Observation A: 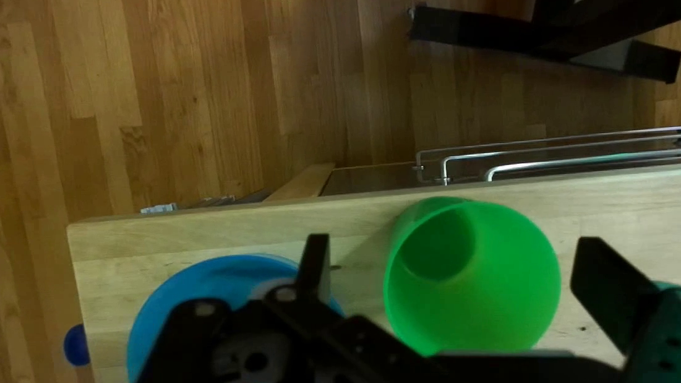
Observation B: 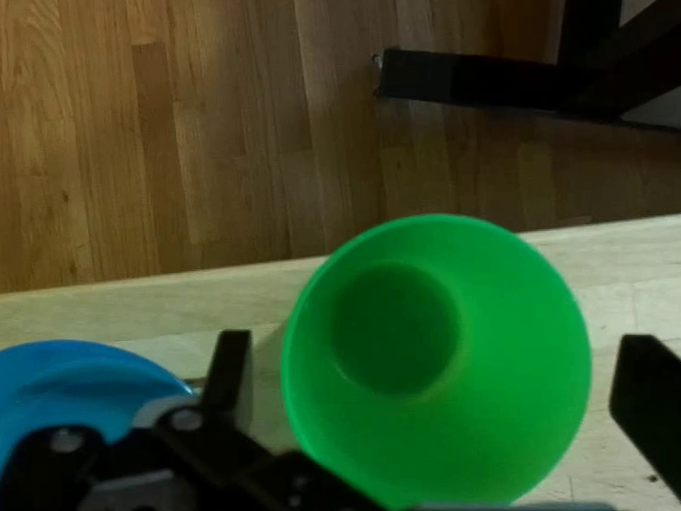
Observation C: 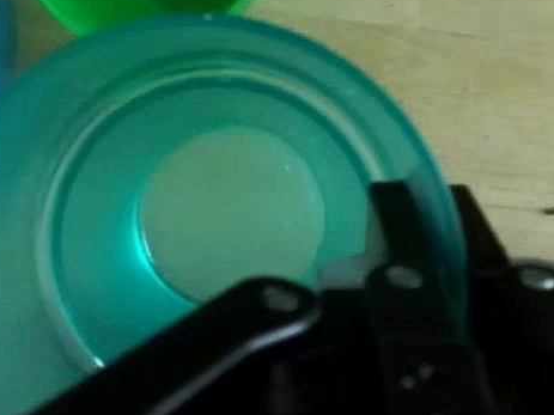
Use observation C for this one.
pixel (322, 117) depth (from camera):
17.7cm.
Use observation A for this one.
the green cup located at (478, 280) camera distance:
25.8cm.
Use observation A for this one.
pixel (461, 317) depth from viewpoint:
23.7cm.
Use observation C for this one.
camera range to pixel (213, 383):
10.5cm.
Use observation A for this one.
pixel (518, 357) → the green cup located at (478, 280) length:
17.1cm.
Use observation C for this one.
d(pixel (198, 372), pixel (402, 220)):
5.7cm.
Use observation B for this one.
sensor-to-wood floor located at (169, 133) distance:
112.7cm.
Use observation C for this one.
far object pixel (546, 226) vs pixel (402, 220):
Pixel (546, 226).
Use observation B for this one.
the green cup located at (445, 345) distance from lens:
24.9cm.
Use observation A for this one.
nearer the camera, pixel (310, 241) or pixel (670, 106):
Pixel (310, 241).
